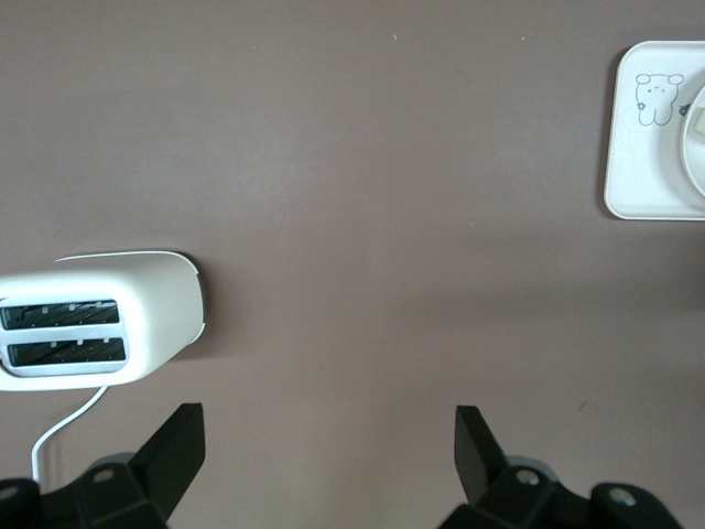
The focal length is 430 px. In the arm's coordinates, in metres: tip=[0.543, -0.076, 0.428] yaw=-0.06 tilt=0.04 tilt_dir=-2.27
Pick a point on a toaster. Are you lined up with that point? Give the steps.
Toaster: pixel (93, 320)
Spot straight below the gripper: (356, 276)
Offset right in the picture ≈ -0.290 m
Offset up in the picture ≈ -0.025 m
Picture right, in the arm's axes = (cos(yaw), sin(yaw)) = (cos(-0.06), sin(-0.06)) = (0.998, -0.060)
Picture up, in the arm's axes = (-sin(yaw), cos(yaw)) = (0.060, 0.998)
Move = offset right × picture right + offset up × picture up = -0.290 × (0.998, -0.060) + (-0.025) × (0.060, 0.998) = (-0.291, -0.008) m
Target = tip + move = (0.543, -0.076) + (-0.291, -0.008) = (0.252, -0.084) m
Length of the move = √((-0.291)² + (-0.008)²) = 0.291 m
Lined up (within 0.02 m)? 0.291 ≥ 0.02, so no
